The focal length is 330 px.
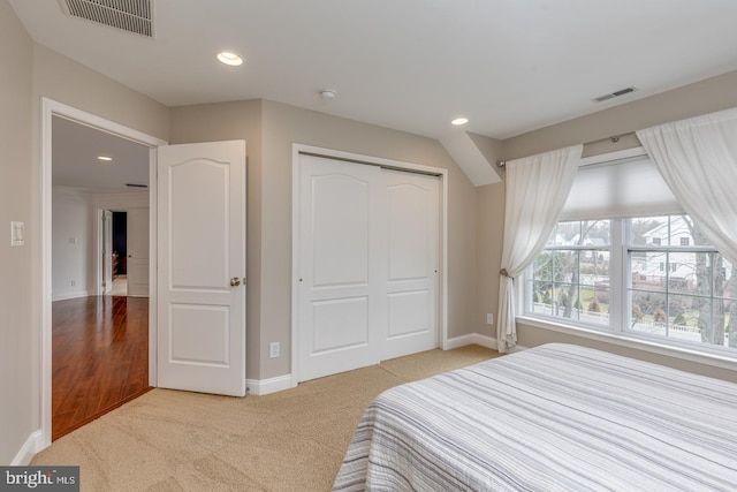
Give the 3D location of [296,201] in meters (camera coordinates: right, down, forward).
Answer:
(-0.63, -0.39, 2.87)

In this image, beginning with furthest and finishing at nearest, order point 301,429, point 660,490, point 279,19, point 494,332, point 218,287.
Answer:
point 494,332, point 218,287, point 301,429, point 279,19, point 660,490

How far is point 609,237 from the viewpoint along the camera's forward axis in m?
3.01

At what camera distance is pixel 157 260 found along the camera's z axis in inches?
108

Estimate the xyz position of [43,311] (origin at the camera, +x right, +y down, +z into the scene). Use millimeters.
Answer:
(-1949, 393, 1977)

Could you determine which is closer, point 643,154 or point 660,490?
point 660,490

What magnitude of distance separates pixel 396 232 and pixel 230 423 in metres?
2.25

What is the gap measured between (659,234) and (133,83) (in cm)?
430

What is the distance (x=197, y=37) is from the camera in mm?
1905

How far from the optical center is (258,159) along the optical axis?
2.70 meters

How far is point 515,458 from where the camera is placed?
0.97 metres

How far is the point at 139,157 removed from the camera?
4.47 m

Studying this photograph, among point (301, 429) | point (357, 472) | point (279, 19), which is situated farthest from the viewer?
point (301, 429)

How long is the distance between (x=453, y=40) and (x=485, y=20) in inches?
8.7

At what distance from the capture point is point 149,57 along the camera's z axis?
2107 mm

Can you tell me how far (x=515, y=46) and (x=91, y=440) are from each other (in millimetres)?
3555

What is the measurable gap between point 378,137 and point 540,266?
2.23 metres

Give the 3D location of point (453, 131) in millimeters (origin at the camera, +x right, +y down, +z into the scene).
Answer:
(901, -1214, 3514)

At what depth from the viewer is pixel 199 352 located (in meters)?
2.69

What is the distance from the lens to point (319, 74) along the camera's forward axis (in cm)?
232

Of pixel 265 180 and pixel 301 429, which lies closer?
pixel 301 429

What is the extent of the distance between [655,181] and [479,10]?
2.10m

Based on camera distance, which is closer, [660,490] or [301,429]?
[660,490]
